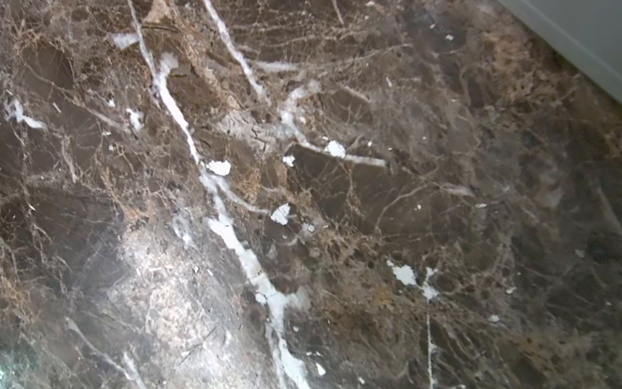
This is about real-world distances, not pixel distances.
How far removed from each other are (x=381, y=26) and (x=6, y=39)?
211mm

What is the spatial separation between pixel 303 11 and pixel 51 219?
17.0 centimetres

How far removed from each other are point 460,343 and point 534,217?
61mm

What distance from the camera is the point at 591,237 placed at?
0.160 meters

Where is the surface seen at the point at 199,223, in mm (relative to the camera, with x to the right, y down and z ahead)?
(-58, 14, 163)

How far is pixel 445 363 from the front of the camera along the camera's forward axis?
154 mm

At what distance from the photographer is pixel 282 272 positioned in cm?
16.0

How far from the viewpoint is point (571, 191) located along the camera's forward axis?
0.162m

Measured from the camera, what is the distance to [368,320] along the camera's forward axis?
157mm

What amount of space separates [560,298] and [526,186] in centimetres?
4.7

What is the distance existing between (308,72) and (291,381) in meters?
0.142

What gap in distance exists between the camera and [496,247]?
160mm

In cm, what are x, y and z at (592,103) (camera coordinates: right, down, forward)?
(11.9, -3.6, 16.7)

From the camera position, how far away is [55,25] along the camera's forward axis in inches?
6.98

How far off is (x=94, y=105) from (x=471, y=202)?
19.7 cm

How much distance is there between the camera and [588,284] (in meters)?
0.158

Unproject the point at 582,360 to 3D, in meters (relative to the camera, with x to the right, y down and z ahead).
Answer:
(0.113, 0.067, 0.154)

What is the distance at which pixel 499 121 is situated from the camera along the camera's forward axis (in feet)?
0.546
